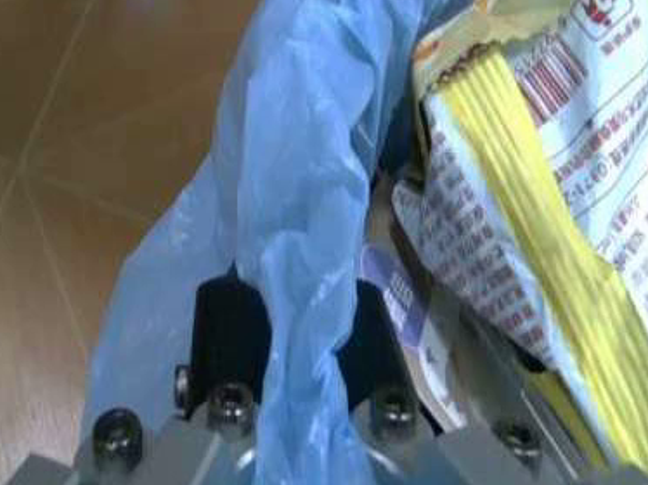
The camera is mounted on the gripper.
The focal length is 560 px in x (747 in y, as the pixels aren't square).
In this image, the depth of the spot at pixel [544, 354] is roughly 101mm.
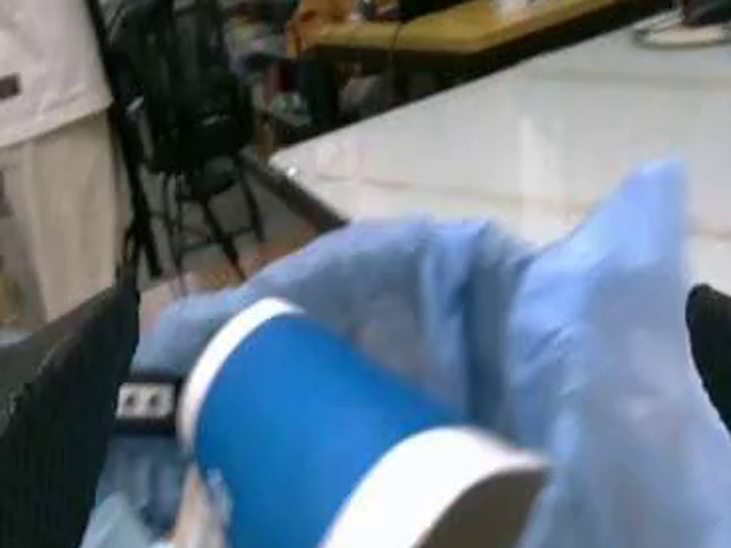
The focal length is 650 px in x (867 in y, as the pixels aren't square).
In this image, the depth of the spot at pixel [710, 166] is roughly 561mm.
